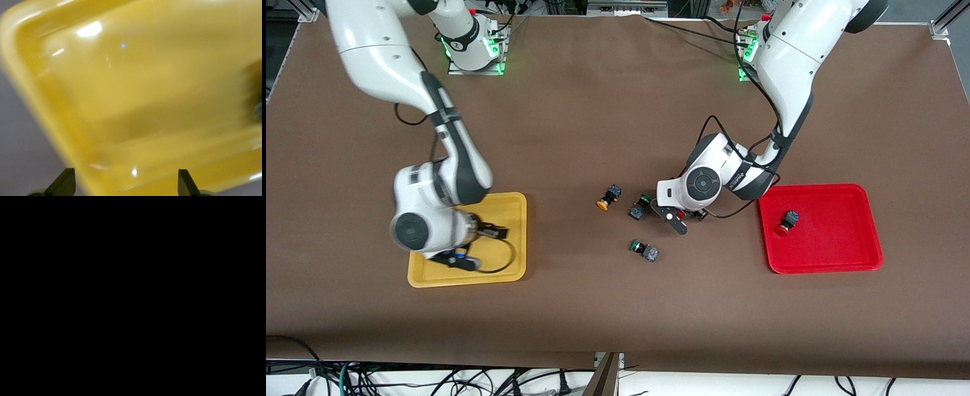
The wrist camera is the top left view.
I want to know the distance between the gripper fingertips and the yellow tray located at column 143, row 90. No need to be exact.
~9cm
